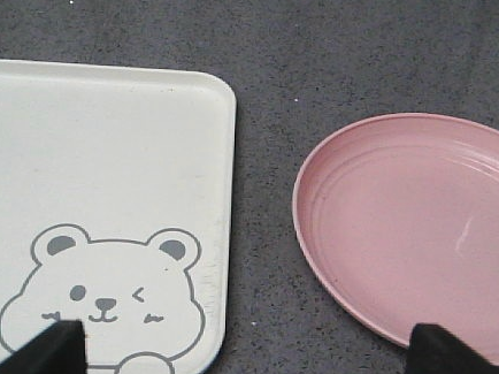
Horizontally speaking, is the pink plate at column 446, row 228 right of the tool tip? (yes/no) yes
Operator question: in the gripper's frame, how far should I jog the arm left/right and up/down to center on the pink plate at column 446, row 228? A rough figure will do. right 0.13m, down 0.07m
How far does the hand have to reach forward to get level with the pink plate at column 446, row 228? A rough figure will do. 0.25m
